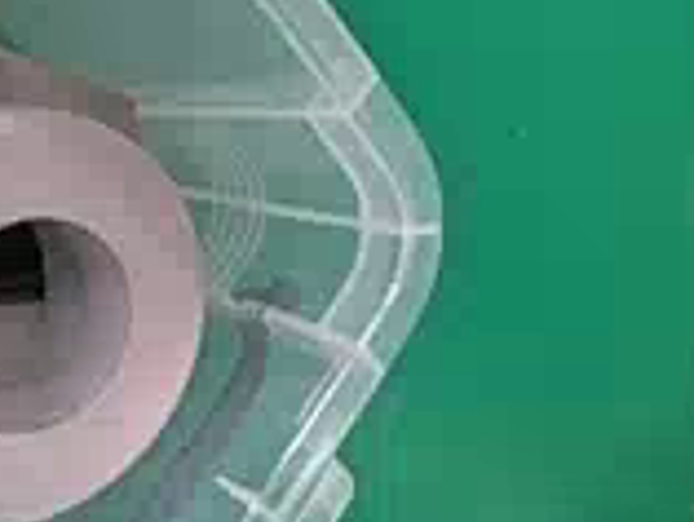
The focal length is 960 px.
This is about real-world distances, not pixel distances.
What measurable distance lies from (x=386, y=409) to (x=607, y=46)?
23.5 cm

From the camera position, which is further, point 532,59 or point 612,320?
point 612,320

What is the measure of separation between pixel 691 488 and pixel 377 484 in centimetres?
28.3

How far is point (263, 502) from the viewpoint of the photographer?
0.22 m

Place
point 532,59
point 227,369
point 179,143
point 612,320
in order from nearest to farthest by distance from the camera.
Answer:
point 227,369, point 179,143, point 532,59, point 612,320

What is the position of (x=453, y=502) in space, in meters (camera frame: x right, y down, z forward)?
(0.051, 0.119, 0.491)

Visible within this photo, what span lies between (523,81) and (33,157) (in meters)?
0.32

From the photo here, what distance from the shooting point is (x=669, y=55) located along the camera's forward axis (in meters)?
0.56

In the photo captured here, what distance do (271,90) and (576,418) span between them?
37.1cm

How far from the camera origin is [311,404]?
233 millimetres

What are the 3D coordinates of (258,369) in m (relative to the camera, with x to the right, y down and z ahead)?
(-0.024, 0.028, 0.255)

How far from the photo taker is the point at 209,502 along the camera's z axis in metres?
0.23

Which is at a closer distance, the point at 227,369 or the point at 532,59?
the point at 227,369

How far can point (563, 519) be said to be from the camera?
0.56m

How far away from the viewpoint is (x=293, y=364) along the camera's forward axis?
24.7cm

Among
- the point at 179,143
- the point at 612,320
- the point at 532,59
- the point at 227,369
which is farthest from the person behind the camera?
the point at 612,320

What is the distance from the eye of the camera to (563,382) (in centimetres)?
53.9

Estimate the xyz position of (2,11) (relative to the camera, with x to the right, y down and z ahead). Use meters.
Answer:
(-0.108, -0.078, 0.287)

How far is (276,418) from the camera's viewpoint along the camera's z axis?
23.8 centimetres

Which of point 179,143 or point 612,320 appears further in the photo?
point 612,320

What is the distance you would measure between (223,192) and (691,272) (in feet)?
1.34

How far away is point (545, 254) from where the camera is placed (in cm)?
51.4

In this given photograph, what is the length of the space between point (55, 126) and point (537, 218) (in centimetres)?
33.6
